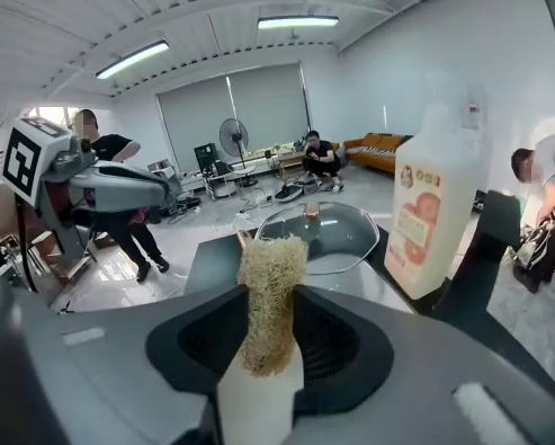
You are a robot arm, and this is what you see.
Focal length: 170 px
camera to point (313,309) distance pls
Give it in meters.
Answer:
0.1 m
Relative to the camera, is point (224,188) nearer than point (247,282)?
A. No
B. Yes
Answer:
A
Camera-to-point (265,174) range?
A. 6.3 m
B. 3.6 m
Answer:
B
